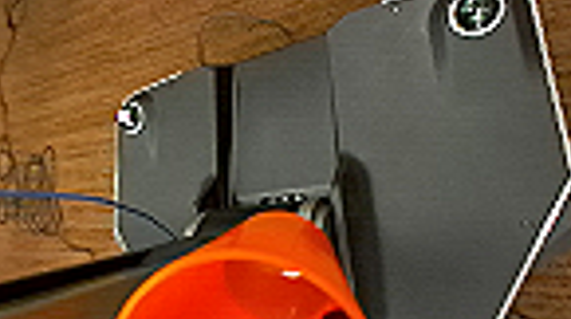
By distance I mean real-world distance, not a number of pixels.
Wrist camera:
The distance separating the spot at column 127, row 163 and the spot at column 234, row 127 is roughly 215 mm.
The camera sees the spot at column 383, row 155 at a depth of 419 mm.
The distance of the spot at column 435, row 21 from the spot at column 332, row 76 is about 136 mm.
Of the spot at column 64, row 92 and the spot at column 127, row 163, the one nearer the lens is the spot at column 127, row 163.
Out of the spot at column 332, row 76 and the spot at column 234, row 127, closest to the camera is the spot at column 332, row 76.
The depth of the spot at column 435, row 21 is 417 mm.
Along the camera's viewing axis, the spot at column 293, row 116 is 534 mm out.
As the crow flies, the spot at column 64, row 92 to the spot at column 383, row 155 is 1004 mm.
